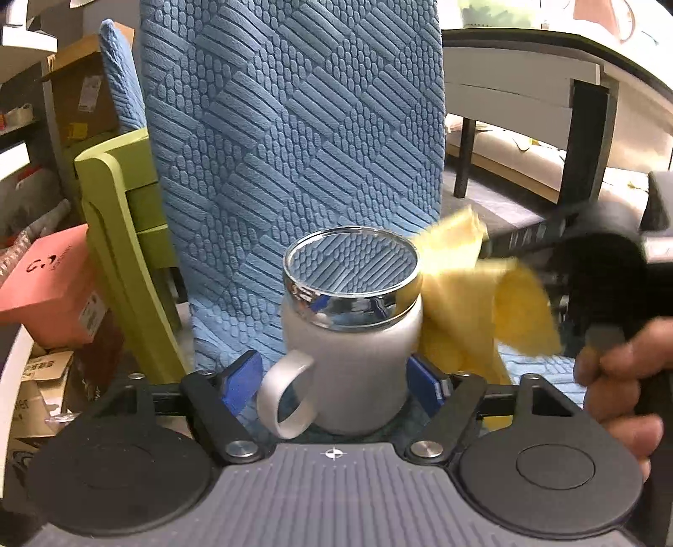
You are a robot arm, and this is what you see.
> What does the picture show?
A gripper is around a white mug with a shiny lid, on a chair with a blue textured cover, with a yellow cloth beside it and a hand at the right.
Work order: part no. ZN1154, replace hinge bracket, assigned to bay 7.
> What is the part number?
ZN1154
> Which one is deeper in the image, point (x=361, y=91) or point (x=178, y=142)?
Point (x=361, y=91), I'd say.
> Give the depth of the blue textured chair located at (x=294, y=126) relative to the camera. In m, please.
Close to 0.301 m.
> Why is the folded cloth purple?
It isn't purple; it's yellow.
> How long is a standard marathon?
A standard marathon is about 42.2 kilometres long.
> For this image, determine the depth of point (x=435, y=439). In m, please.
The camera is 0.066 m from point (x=435, y=439).
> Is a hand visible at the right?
Yes, partly.
